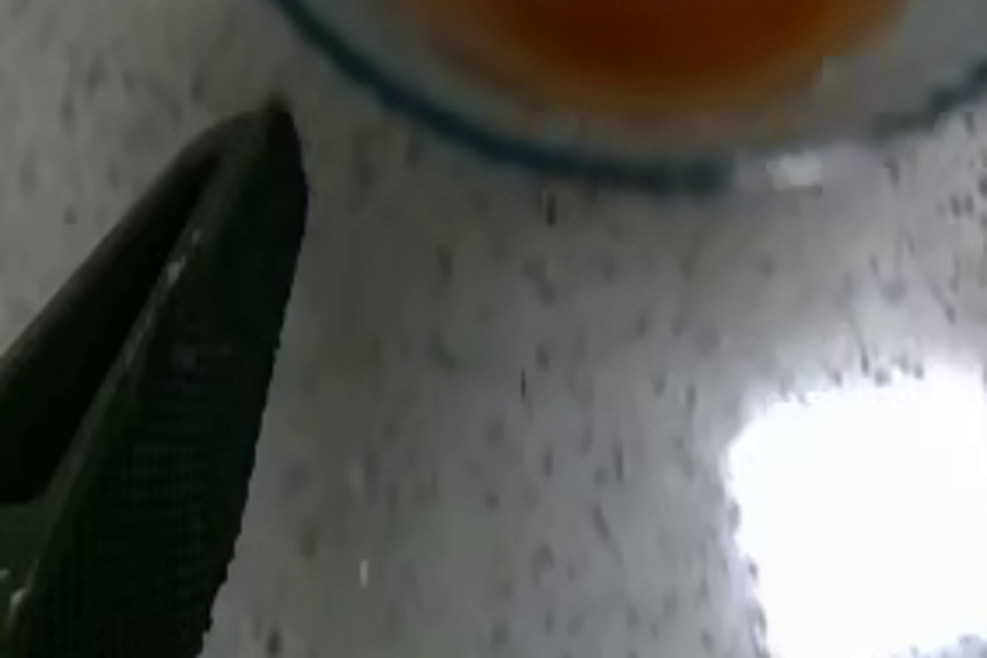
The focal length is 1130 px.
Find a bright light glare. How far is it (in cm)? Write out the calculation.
Pixel: (883, 505)
Endpoints: (847, 384), (909, 657)
Size in the image = sqrt((909 - 847)^2 + (657 - 384)^2) = 280 px
Actual size ≈ 5.1 cm
Depth = focal length * actual size / size in the image = 1130 * 5.1 / 280 = 20.6 cm
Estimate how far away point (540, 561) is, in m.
0.20
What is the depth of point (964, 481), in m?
0.20
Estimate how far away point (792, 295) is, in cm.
19.9
